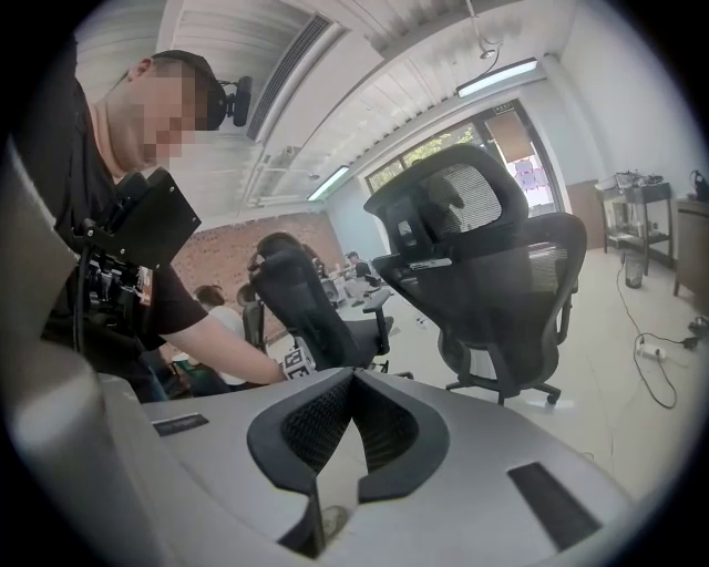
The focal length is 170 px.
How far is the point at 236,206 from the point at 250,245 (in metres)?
1.129

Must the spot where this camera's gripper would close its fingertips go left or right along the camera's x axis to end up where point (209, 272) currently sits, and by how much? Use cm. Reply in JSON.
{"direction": "left", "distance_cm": 316.2}

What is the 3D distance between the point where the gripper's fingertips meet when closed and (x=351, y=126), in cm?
411.7

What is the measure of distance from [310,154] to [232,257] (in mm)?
3028

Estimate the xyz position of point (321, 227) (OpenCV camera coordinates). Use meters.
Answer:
(-0.936, -1.806, 5.559)

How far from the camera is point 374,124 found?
111.26 inches

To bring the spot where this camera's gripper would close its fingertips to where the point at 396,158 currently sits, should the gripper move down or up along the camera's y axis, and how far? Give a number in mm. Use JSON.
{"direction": "up", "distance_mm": 3404}

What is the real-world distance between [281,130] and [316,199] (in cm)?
377.8

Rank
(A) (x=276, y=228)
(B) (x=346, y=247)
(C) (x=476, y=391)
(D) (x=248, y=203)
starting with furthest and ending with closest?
(B) (x=346, y=247) → (A) (x=276, y=228) → (D) (x=248, y=203) → (C) (x=476, y=391)

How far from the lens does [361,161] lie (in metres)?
4.032

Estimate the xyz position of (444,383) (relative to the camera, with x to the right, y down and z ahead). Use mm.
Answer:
(764, 829, 1110)

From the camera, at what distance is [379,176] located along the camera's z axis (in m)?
4.447

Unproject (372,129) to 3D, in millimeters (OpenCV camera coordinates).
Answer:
(526, -3371, 2967)

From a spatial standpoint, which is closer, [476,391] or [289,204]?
[476,391]

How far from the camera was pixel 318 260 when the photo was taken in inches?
150.46

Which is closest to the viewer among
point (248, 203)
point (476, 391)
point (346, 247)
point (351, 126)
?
point (476, 391)

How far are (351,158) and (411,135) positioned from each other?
167.2cm

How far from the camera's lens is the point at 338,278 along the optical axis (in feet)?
14.799

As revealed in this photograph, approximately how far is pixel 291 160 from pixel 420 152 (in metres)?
3.194

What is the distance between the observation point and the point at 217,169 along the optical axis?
2.261 meters

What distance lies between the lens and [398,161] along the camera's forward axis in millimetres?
3935

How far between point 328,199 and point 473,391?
6.086 m

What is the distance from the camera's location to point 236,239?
3.691 m

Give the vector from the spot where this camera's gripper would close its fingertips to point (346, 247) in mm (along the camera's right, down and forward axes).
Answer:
(-99, -1208, 5726)

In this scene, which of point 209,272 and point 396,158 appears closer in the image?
point 209,272

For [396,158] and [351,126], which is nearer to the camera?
[351,126]

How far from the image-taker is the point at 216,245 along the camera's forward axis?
334.9 centimetres
